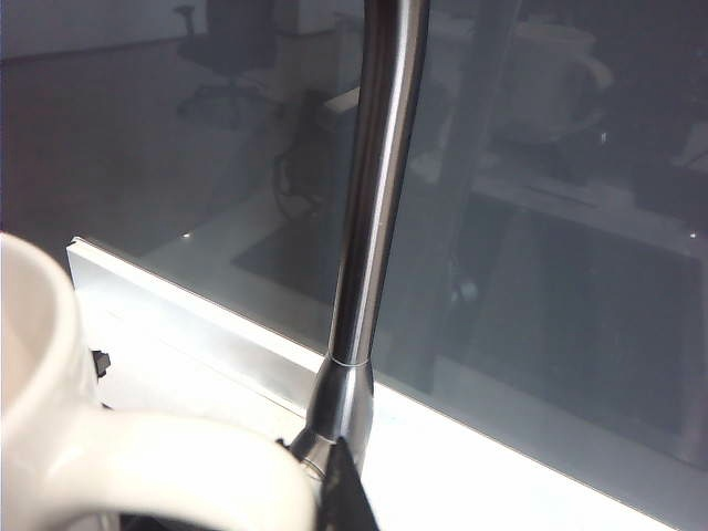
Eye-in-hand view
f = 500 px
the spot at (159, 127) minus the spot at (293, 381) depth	-0.055 m
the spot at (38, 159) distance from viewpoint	0.461 m
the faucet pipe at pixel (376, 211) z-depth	0.230 m
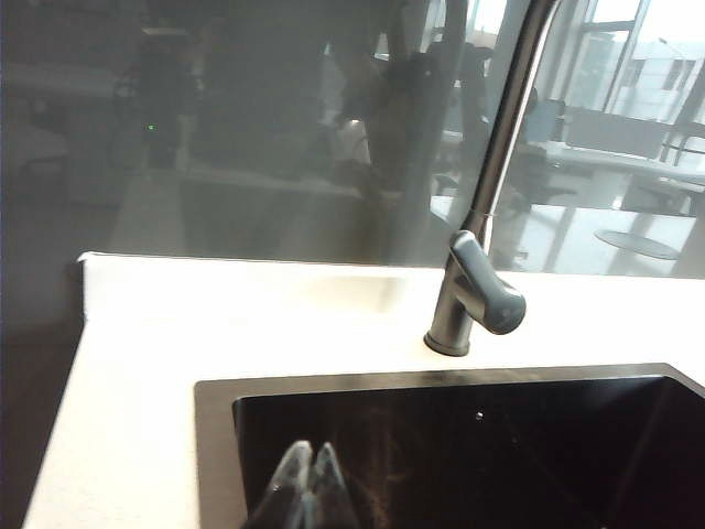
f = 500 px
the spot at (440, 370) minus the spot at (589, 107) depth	-0.106 m
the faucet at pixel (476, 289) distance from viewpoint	0.401 m
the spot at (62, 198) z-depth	0.404 m
